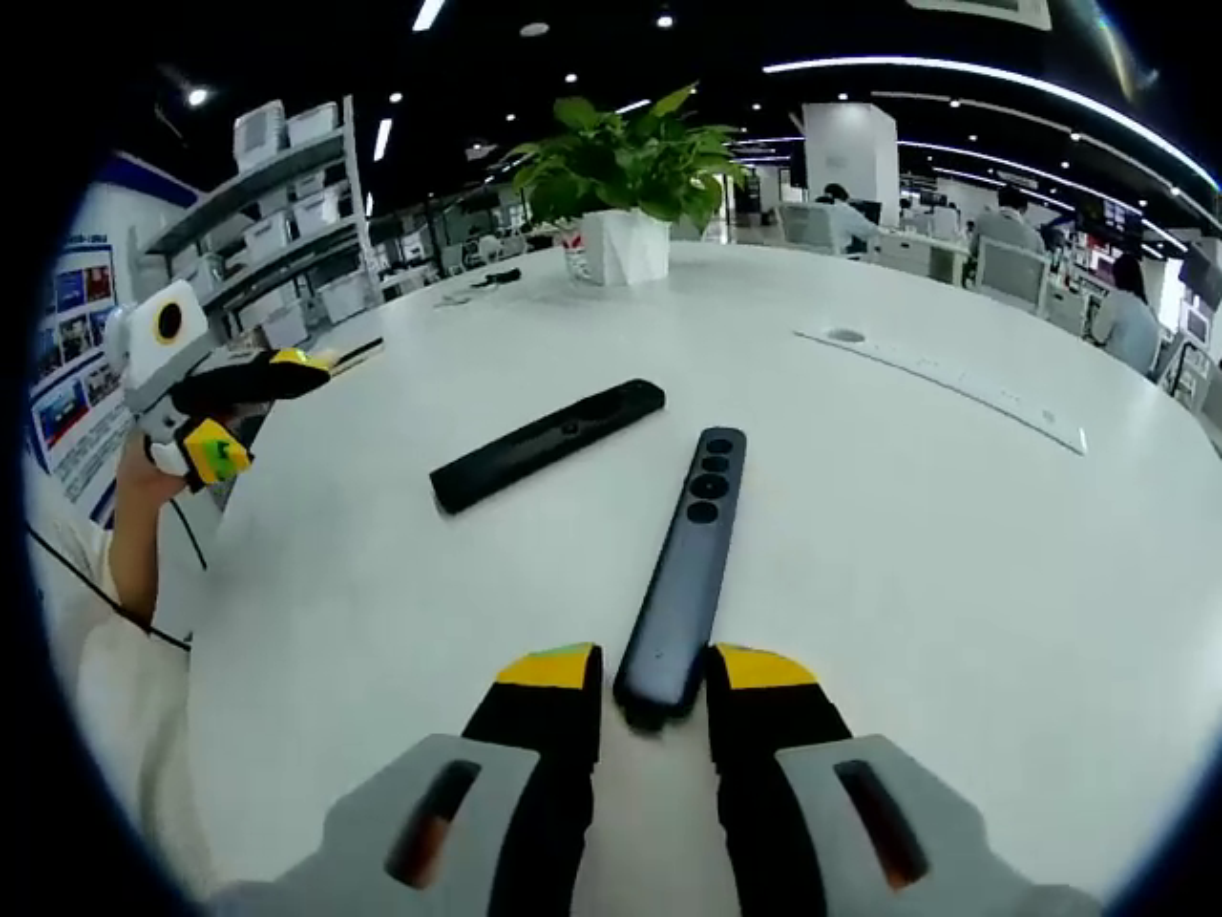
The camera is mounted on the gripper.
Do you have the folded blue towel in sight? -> no
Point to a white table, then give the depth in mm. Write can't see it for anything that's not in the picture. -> (917,554), 141mm
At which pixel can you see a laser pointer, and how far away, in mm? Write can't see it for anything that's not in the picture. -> (684,566), 139mm
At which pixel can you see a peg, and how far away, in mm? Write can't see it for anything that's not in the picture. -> can't see it
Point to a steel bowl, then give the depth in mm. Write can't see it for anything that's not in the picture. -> can't see it
